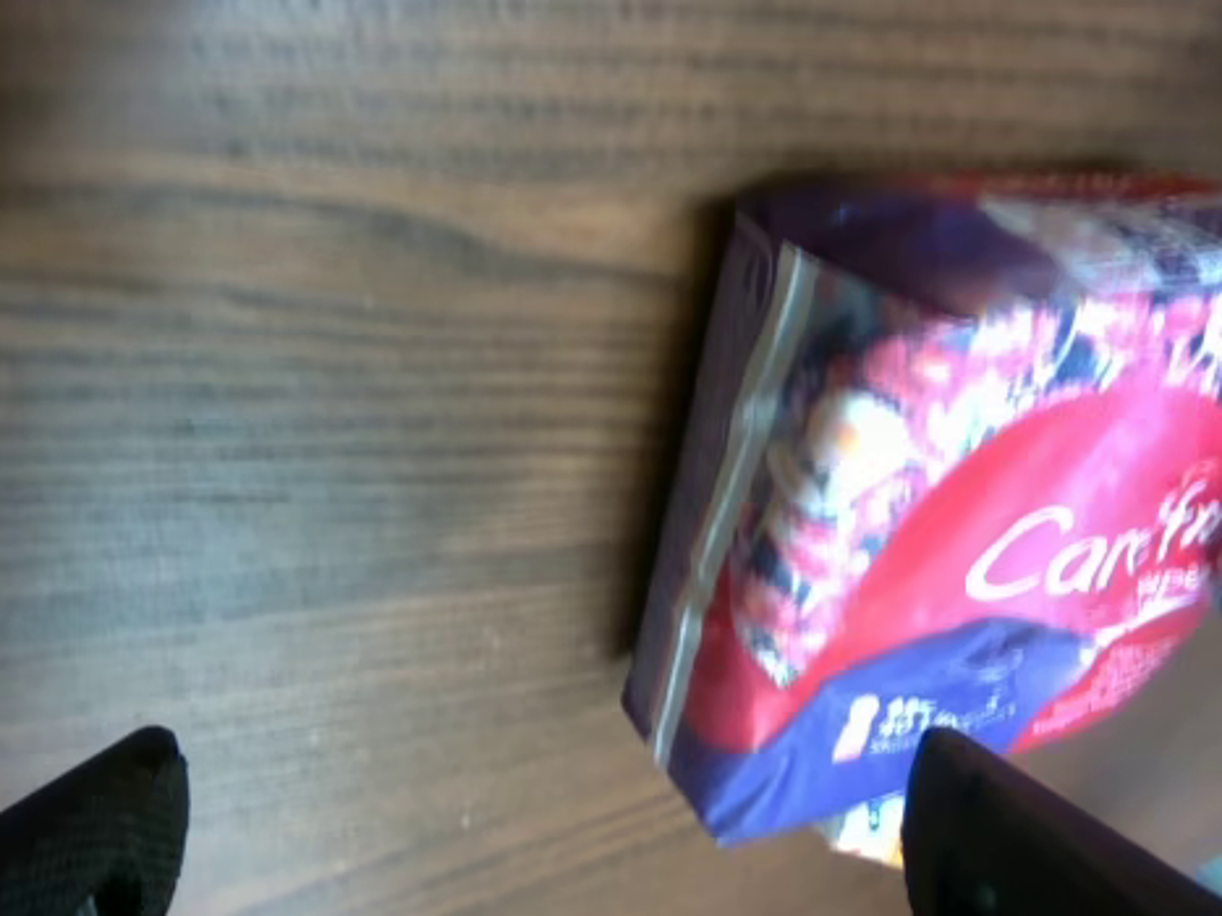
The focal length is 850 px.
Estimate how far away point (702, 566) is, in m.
0.155
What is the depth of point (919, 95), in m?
0.151
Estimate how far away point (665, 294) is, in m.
0.153
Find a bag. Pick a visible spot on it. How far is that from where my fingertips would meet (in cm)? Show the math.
Where the fingertips would meet: pixel (520, 774), depth ≈ 9.5 cm
Bag: pixel (1029, 380), depth ≈ 12.1 cm
Forward = object depth − fingertip depth = 12.1 − 9.5 = 2.6 cm
Right of the fingertips ≈ 7.2 cm
Down from the fingertips ≈ -4.7 cm
Straight-line distance = √(forward² + right² + down²) = √(2.6² + 7.2² + (-4.7)²) = 9.0 cm
